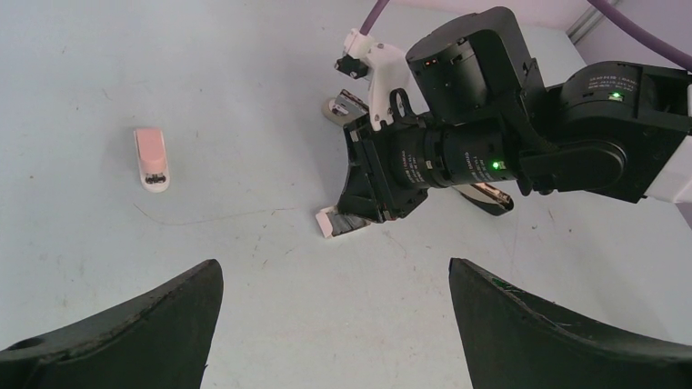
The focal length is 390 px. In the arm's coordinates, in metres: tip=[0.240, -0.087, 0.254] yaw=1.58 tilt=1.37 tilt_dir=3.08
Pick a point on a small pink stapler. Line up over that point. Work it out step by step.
Small pink stapler: at (151, 147)
Where the gripper would land: (253, 358)
Error right in the image ~ -0.120 m
Error up in the image ~ 0.185 m
Image right, in the arm's axes = (cos(yaw), sin(yaw)) = (cos(1.58), sin(1.58)) = (-0.009, 1.000)
Image up, in the arm's axes = (-sin(yaw), cos(yaw)) = (-1.000, -0.009)
Move = error right * image right + error up * image up = -0.120 * (-0.009, 1.000) + 0.185 * (-1.000, -0.009) = (-0.184, -0.122) m
Target = tip + move = (0.240, -0.087) + (-0.184, -0.122) = (0.056, -0.209) m
Distance to move = sqrt((-0.184)**2 + (-0.122)**2) = 0.221 m
Lined up to begin with (within 0.02 m)? 0.221 >= 0.02, so no
